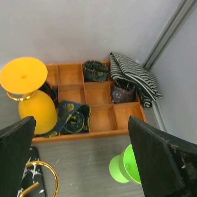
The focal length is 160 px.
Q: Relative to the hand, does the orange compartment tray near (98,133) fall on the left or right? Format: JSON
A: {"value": "right"}
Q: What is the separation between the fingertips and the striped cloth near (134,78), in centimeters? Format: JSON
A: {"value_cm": 38.1}
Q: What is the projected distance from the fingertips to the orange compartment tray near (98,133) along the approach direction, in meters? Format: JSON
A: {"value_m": 0.138}
